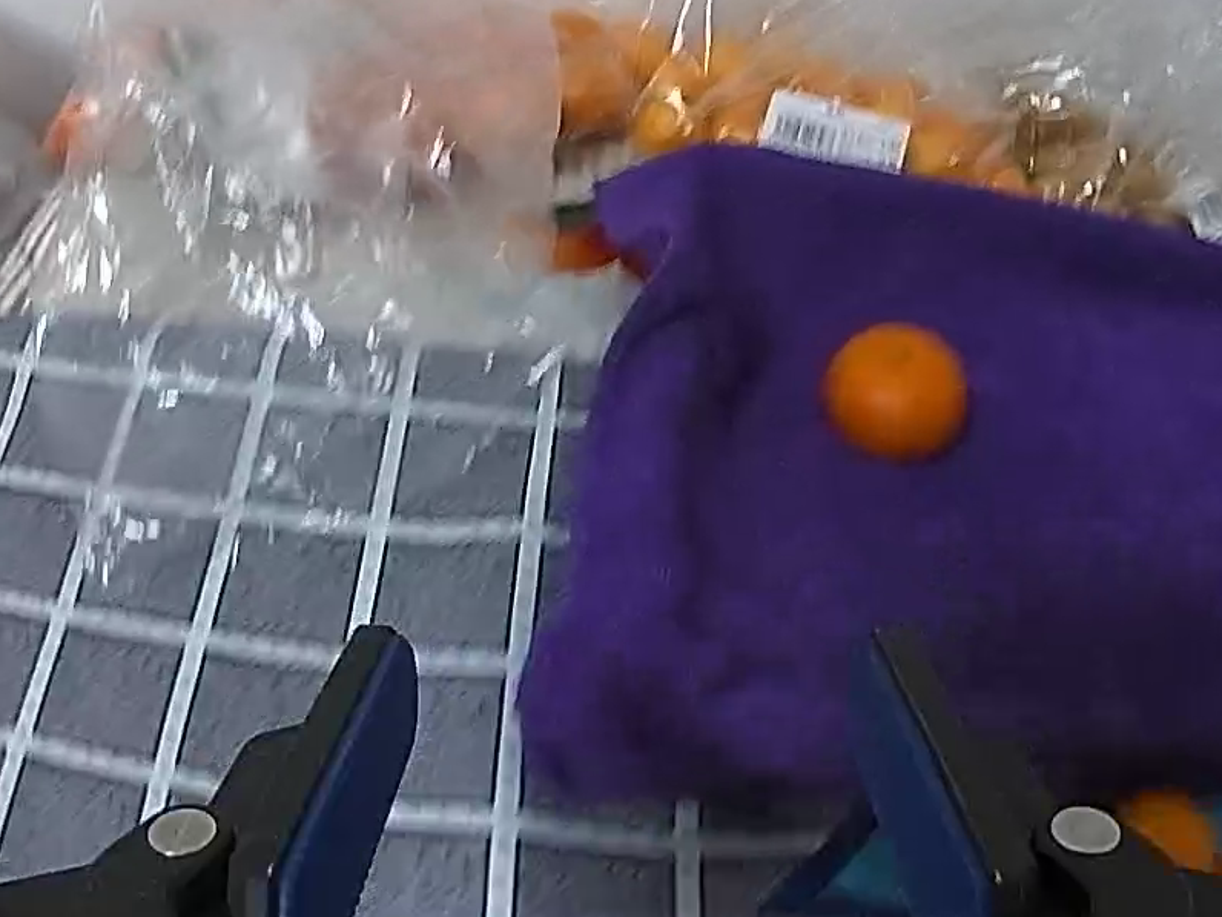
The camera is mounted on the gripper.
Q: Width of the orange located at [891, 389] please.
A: Around 0.043 meters.
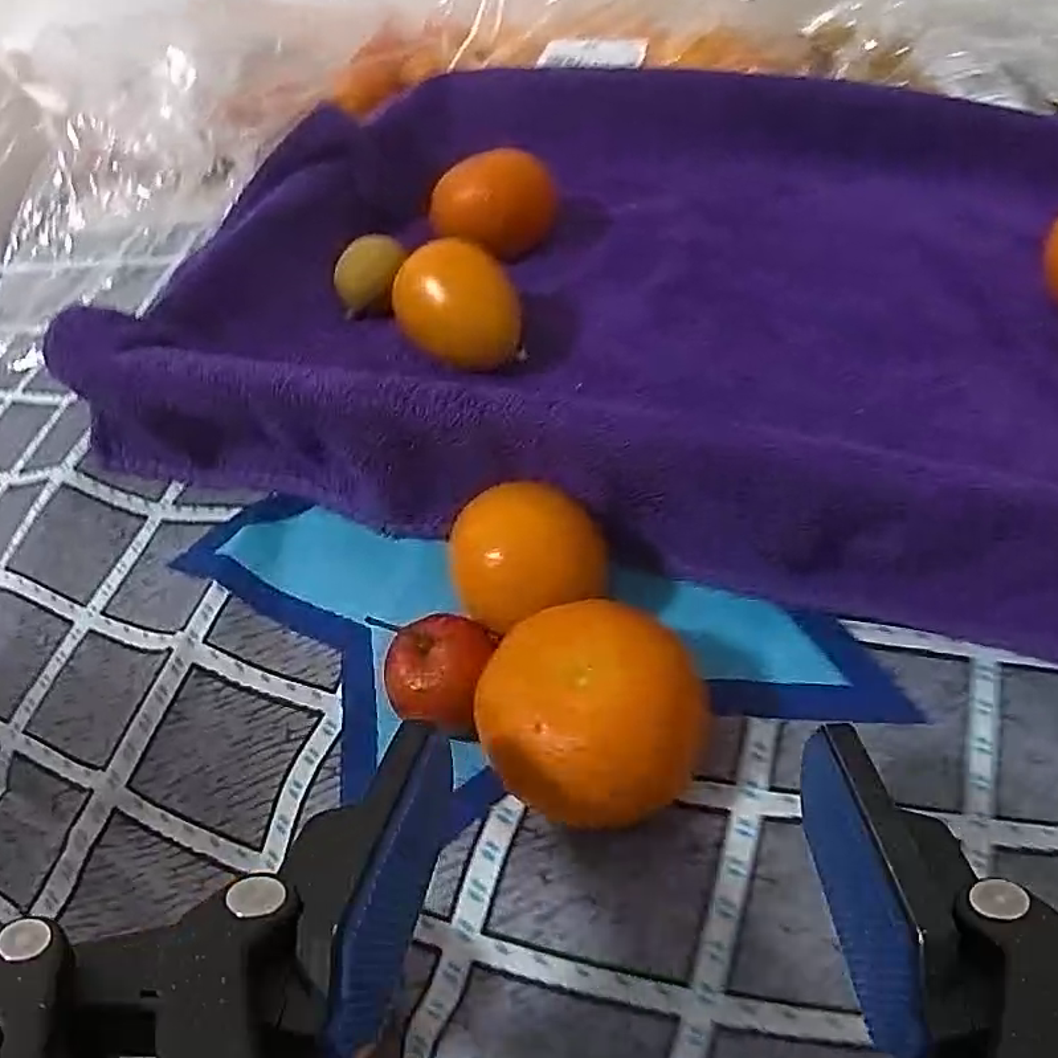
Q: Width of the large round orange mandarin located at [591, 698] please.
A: Around 0.037 meters.
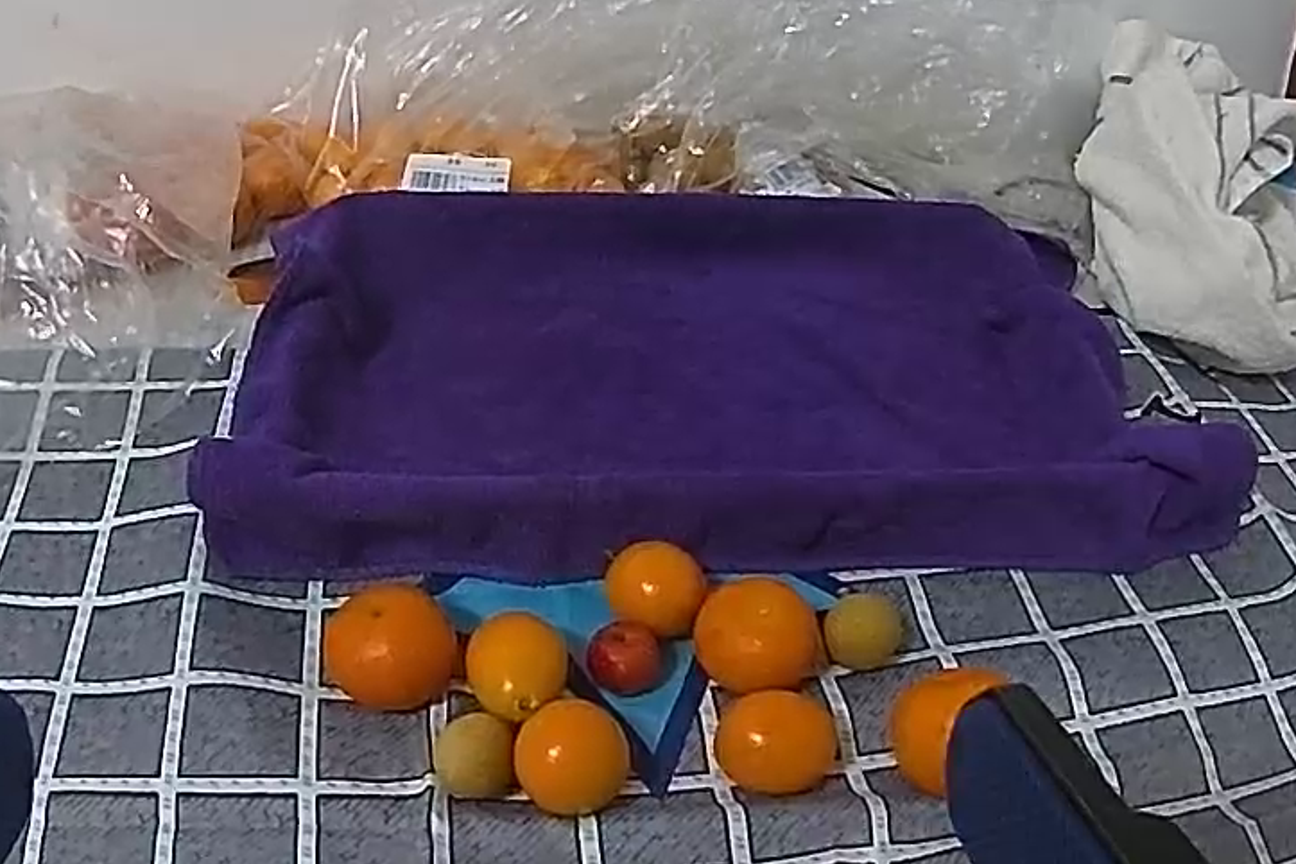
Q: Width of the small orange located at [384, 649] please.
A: Around 0.042 meters.
